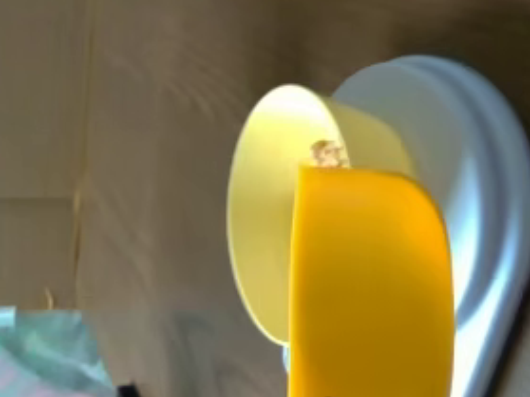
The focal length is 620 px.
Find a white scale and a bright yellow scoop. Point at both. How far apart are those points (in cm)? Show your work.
White scale: pixel (424, 94), depth ≈ 26.5 cm
Bright yellow scoop: pixel (369, 306), depth ≈ 11.5 cm
Difference in the image plane ≈ 9.2 cm
Depth difference = 26.5 − 11.5 = 15.0 cm
Straight-line distance = √(difference in the image plane² + depth difference²) = √(9.2² + 15.0²) = 17.6 cm
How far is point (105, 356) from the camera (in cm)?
93.6
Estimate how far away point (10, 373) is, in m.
1.13
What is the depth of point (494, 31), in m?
0.28
